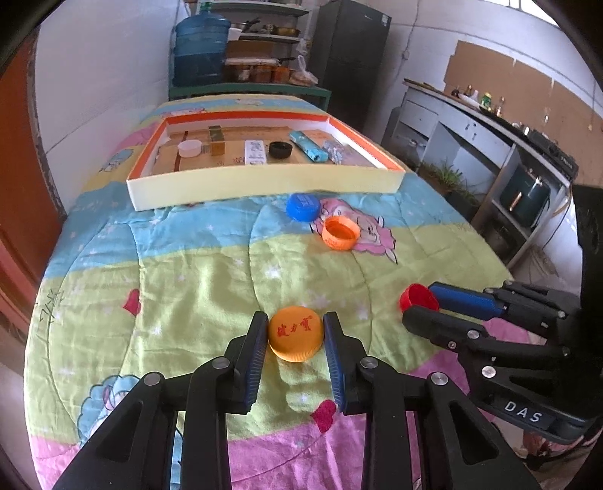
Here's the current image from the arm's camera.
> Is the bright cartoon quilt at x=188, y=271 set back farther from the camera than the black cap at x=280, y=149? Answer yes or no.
no
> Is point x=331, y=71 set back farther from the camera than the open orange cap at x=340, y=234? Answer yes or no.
yes
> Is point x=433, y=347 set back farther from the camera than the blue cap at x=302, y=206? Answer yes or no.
no
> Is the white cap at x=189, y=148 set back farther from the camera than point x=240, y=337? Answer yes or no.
yes
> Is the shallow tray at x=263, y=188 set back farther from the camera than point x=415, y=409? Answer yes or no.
yes
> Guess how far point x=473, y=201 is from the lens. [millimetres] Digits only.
988
